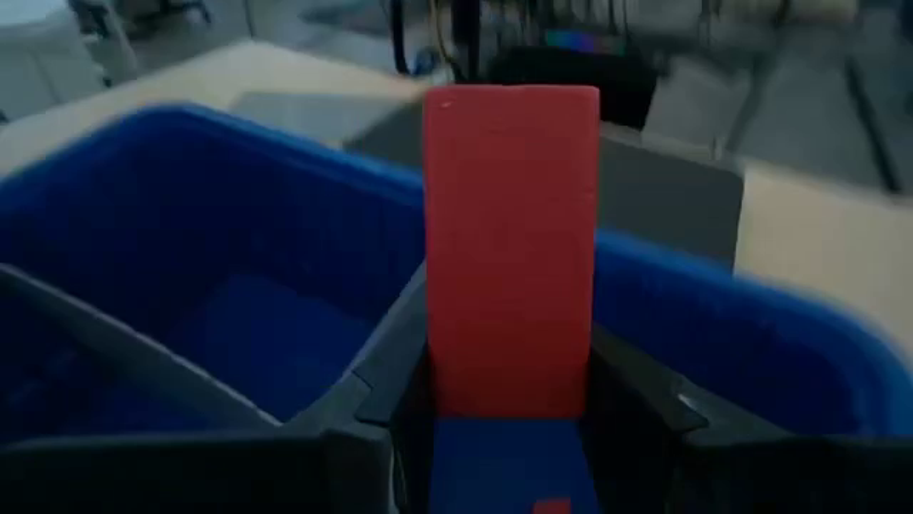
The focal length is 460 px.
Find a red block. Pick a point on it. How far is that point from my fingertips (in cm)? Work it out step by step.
Where the fingertips would meet: pixel (504, 338), depth ≈ 10.9 cm
Red block: pixel (511, 136), depth ≈ 7.9 cm
Ahead = object depth − fingertip depth = 7.9 − 10.9 = -3.0 cm
Right of the fingertips ≈ -0.2 cm
Down from the fingertips ≈ -3.9 cm
Straight-line distance = √(ahead² + right² + down²) = √((-3.0)² + (-0.2)² + (-3.9)²) = 4.9 cm
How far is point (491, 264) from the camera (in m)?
0.08
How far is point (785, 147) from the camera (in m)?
2.36
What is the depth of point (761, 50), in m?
1.81
